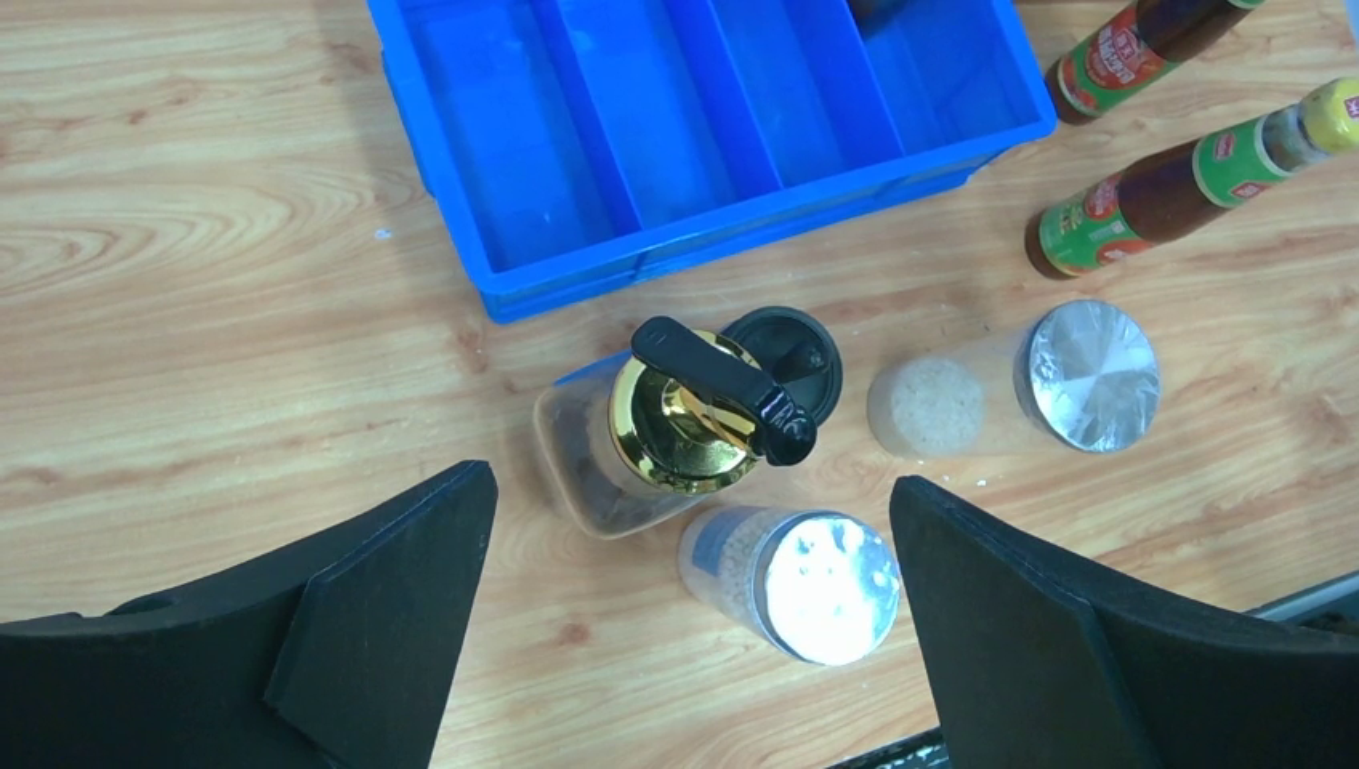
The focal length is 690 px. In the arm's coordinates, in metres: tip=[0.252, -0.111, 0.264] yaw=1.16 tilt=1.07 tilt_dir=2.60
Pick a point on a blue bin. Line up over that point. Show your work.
Blue bin: at (648, 135)
Spot straight below the gripper: (687, 477)
Error right in the picture ≈ 0.024 m (measured parallel to the ground, though from here the point appears left of the landing spot)
Error up in the picture ≈ 0.224 m
Picture right, in the arm's axes = (cos(yaw), sin(yaw)) = (cos(1.16), sin(1.16)) = (0.399, 0.917)
Picture up, in the arm's axes = (-sin(yaw), cos(yaw)) = (-0.917, 0.399)
Move = error right × picture right + error up × picture up = 0.024 × (0.399, 0.917) + 0.224 × (-0.917, 0.399) = (-0.196, 0.111) m
Target = tip + move = (0.252, -0.111) + (-0.196, 0.111) = (0.056, 0.000) m
Length of the move = √((-0.196)² + 0.111²) = 0.225 m
Lined up already (within 0.02 m)? 0.225 ≥ 0.02, so no
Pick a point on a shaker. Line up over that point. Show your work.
Shaker: at (1050, 385)
Spot straight below the gripper: (687, 477)
Error right in the picture ≈ 0.181 m
Error up in the picture ≈ 0.050 m
Picture right, in the arm's axes = (cos(yaw), sin(yaw)) = (cos(1.16), sin(1.16)) = (0.399, 0.917)
Picture up, in the arm's axes = (-sin(yaw), cos(yaw)) = (-0.917, 0.399)
Move = error right × picture right + error up × picture up = 0.181 × (0.399, 0.917) + 0.050 × (-0.917, 0.399) = (0.026, 0.186) m
Target = tip + move = (0.252, -0.111) + (0.026, 0.186) = (0.278, 0.075) m
Length of the move = √(0.026² + 0.186²) = 0.188 m
Lined up already (within 0.02 m)? 0.188 ≥ 0.02, so no
